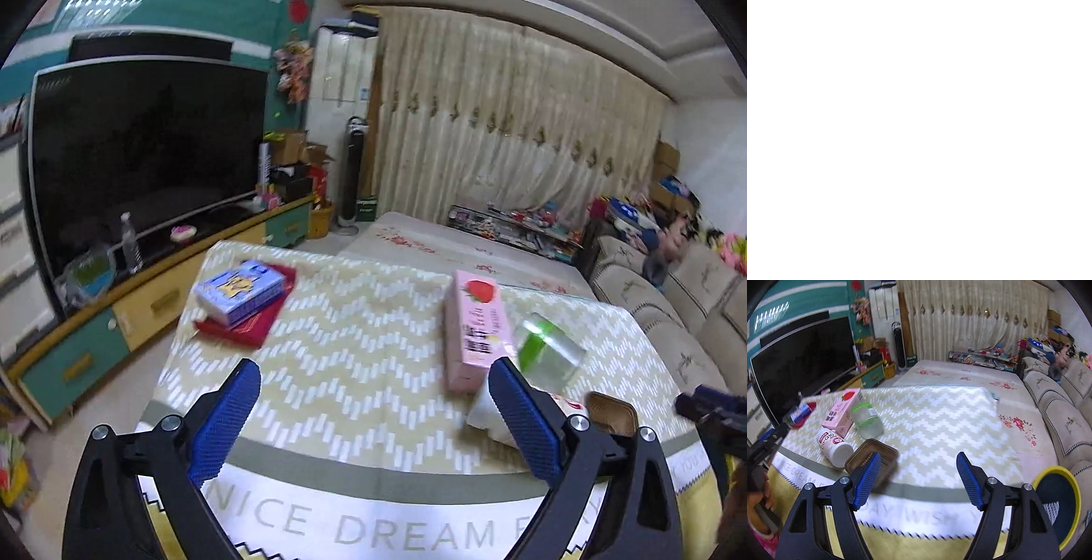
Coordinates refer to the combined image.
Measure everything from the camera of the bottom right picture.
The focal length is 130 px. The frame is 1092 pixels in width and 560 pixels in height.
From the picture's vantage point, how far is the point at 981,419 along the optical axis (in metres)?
0.242

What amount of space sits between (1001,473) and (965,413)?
140mm

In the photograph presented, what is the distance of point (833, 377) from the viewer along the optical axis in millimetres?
1436

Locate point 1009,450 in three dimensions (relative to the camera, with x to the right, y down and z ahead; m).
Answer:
(0.157, 0.052, 0.185)

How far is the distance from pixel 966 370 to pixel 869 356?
1475mm

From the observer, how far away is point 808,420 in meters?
0.307

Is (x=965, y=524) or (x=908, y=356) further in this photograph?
(x=908, y=356)

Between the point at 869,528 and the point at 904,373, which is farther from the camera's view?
the point at 904,373

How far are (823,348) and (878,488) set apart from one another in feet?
5.832

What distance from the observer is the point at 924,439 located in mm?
232

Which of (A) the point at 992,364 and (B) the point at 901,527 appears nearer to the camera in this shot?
(B) the point at 901,527

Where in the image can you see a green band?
(868, 420)

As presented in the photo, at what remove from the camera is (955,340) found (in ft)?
7.177

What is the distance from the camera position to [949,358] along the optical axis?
2.210m

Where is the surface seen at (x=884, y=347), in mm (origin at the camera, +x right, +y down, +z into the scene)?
(-573, -1258, 1985)

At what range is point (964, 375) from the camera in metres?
1.667

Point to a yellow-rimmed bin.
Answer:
(1057, 506)

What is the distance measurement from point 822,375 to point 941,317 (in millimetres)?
2254

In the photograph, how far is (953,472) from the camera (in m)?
0.180
